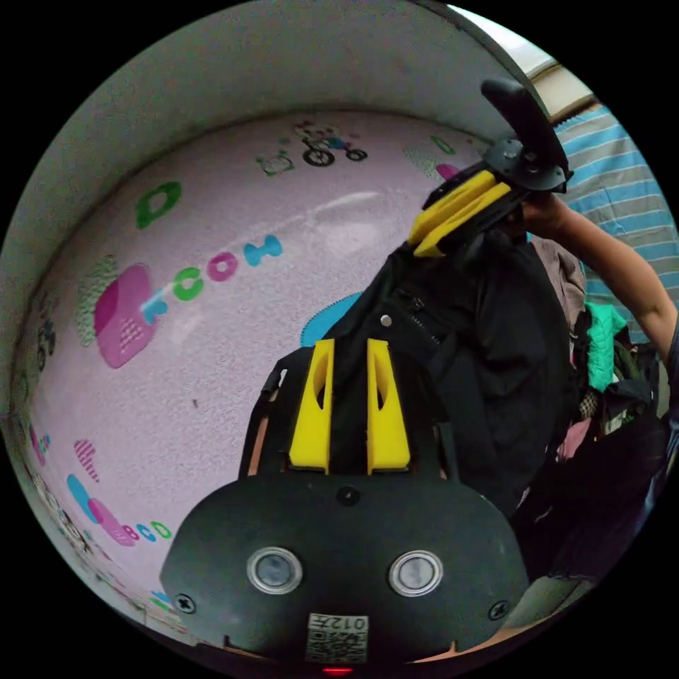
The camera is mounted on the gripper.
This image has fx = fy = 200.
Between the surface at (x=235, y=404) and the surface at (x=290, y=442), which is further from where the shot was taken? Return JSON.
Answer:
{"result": "surface at (x=235, y=404)"}
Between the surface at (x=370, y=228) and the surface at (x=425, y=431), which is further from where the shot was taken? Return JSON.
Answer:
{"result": "surface at (x=370, y=228)"}
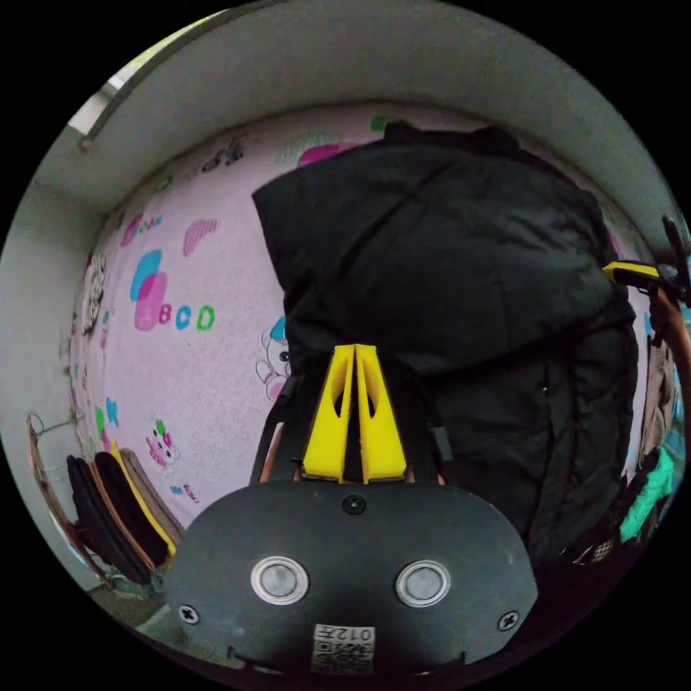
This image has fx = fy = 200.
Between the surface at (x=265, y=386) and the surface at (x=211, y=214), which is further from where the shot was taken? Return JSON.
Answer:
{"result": "surface at (x=211, y=214)"}
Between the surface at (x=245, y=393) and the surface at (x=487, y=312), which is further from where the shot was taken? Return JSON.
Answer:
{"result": "surface at (x=245, y=393)"}
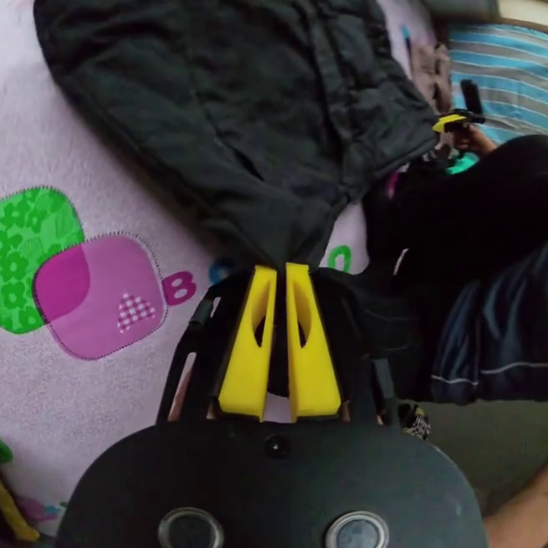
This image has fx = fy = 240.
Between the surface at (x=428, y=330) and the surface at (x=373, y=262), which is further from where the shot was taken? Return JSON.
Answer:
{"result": "surface at (x=373, y=262)"}
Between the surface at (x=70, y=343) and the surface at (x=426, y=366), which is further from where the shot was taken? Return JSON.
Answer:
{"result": "surface at (x=426, y=366)"}
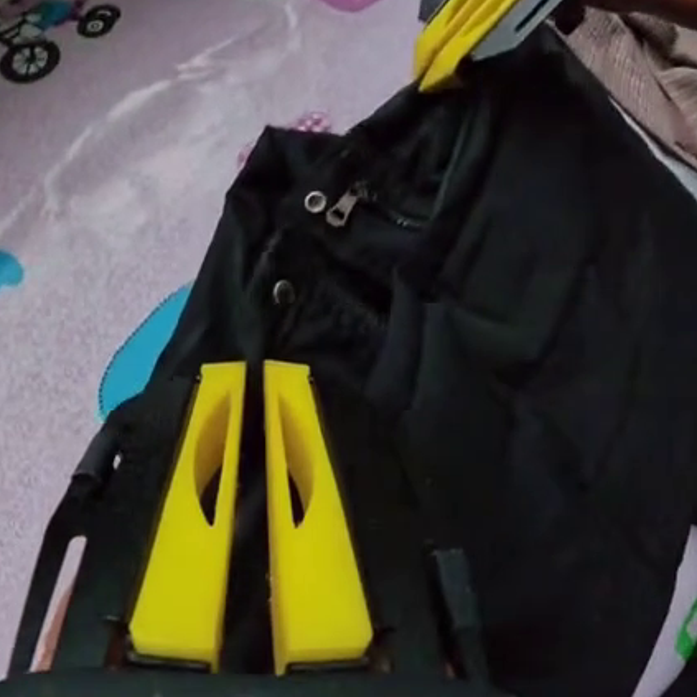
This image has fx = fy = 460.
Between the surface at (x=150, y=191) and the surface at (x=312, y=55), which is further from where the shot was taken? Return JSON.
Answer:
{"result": "surface at (x=312, y=55)"}
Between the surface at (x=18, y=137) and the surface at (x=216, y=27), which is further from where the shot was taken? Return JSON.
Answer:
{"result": "surface at (x=216, y=27)"}
